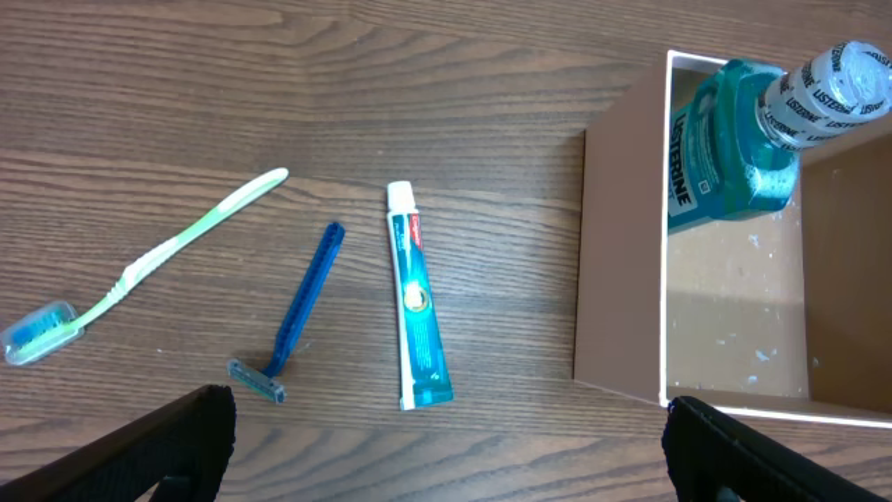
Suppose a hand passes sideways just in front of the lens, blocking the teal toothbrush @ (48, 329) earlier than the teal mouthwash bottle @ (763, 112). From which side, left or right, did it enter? left
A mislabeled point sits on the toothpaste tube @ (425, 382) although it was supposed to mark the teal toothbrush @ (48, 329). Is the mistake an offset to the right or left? right
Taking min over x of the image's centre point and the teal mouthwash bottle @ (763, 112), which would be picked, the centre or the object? the centre
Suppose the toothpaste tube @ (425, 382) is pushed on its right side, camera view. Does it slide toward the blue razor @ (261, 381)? yes
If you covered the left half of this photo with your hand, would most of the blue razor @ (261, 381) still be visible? no
